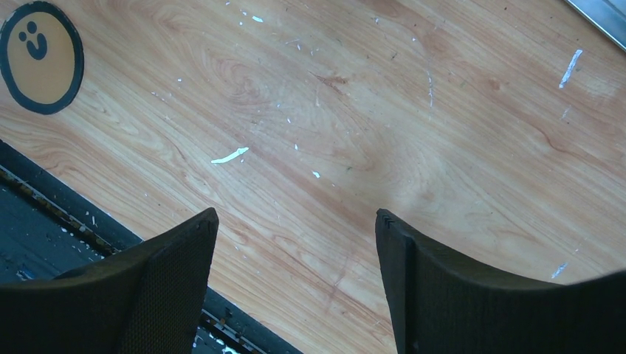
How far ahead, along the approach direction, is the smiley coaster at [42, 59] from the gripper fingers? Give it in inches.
Approx. 6.6 in.
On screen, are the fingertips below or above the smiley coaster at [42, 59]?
In the image, the fingertips are below the smiley coaster at [42, 59].
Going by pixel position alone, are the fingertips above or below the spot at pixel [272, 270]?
In the camera image, the fingertips are above the spot at pixel [272, 270].
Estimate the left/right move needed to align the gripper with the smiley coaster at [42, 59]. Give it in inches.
8.8 in to the left, approximately.
